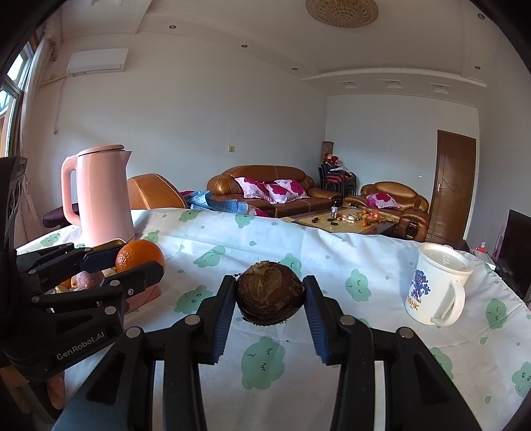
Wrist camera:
On a mirror-reversed display of this view, which side of the small brown fruit at 269,293 would the white mug show up on, right or left?
Answer:
Left.
Measuring horizontal pixel position from the image's left edge, is the small brown fruit at 269,293 nearer to that edge than the white mug?
Answer:
Yes.
